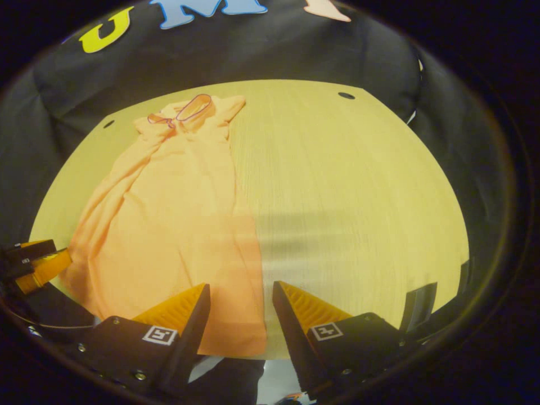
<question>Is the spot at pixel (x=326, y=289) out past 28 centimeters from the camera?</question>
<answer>No.</answer>
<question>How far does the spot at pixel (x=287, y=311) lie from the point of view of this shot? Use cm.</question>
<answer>About 10.0 centimeters.</answer>
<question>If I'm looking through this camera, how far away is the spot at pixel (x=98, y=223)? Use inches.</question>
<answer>About 6.7 inches.</answer>
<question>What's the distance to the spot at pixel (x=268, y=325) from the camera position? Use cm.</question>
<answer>About 13.7 centimeters.</answer>
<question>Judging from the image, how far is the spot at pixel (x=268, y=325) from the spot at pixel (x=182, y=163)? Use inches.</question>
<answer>About 10.4 inches.</answer>
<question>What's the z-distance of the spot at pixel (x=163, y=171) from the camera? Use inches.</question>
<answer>About 9.2 inches.</answer>
